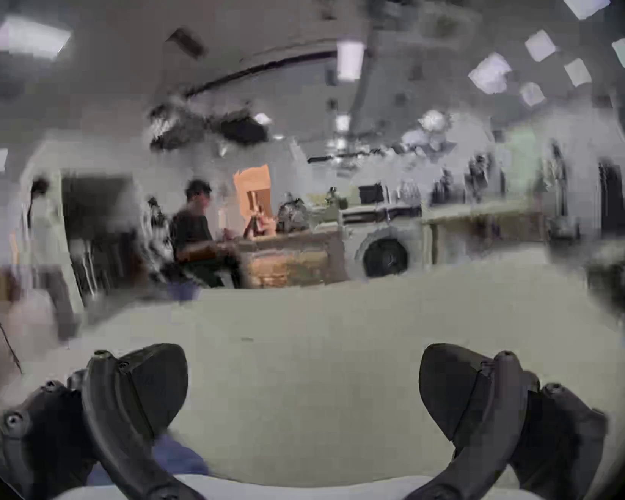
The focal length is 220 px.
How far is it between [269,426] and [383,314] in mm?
486

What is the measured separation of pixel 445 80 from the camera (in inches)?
177.64

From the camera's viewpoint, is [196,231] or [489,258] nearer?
[489,258]

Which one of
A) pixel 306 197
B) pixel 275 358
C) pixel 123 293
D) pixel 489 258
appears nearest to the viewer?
pixel 275 358

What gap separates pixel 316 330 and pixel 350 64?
14.248ft

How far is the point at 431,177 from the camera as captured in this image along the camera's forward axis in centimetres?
715.4

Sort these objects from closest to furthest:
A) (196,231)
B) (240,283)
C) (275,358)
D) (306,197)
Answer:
(275,358) → (196,231) → (240,283) → (306,197)

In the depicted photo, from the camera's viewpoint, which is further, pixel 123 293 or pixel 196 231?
pixel 123 293

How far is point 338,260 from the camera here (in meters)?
1.63

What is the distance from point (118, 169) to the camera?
3.14 metres

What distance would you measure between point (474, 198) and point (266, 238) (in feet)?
14.45

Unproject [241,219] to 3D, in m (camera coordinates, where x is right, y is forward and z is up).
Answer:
(-2.248, 6.505, 0.968)

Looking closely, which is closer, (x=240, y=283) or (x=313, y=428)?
(x=313, y=428)

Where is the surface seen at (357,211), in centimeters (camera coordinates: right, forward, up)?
(30.7, 143.7, 25.8)

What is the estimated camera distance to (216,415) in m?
0.32

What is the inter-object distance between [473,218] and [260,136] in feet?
19.14

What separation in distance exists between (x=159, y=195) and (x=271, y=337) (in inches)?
219.11

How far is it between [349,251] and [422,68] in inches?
302.60

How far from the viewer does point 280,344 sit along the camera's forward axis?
56.7 centimetres

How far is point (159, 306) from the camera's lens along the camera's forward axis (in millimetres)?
795

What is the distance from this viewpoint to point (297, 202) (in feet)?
5.62

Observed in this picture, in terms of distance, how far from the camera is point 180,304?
833 mm

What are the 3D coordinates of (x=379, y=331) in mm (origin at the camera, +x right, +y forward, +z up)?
(192, 577, -234)
